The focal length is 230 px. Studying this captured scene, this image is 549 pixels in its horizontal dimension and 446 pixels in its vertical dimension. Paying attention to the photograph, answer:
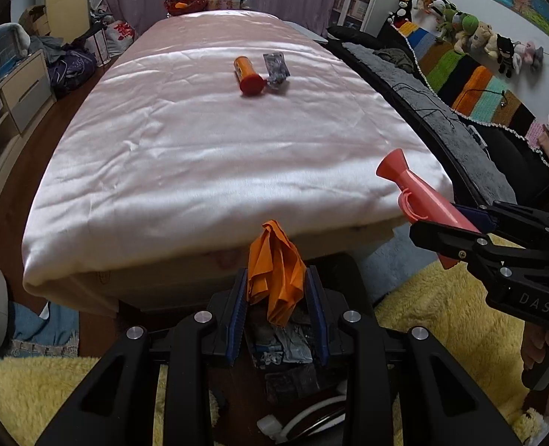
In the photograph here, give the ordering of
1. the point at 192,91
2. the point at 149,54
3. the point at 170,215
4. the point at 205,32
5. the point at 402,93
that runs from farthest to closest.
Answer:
the point at 402,93, the point at 205,32, the point at 149,54, the point at 192,91, the point at 170,215

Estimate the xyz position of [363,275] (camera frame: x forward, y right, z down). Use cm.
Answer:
(57.0, 23.7, 14.2)

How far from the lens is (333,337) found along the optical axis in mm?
71

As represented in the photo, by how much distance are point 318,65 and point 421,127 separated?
720mm

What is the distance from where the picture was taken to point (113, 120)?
21.7cm

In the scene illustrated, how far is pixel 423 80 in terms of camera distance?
3.561ft

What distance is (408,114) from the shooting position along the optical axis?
849 mm

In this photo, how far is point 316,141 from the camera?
234mm

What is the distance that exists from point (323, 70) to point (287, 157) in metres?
0.278

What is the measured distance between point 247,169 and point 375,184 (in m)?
0.127

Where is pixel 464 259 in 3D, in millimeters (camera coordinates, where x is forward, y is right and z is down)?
(94, 105, 21)

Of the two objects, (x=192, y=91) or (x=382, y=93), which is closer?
(x=192, y=91)

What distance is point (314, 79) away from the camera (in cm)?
32.6

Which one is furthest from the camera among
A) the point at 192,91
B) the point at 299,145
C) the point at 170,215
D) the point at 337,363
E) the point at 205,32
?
the point at 205,32

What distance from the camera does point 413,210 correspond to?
135 millimetres

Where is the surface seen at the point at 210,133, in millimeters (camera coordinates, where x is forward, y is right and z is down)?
(220, -67, -93)

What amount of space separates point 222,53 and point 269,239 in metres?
0.424

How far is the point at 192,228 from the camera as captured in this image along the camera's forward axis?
0.553 ft

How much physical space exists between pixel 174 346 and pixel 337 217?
6.74 inches

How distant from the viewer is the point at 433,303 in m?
0.270

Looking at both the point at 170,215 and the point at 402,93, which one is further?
the point at 402,93

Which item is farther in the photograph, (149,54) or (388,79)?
(388,79)

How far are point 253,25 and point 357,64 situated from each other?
85.1cm
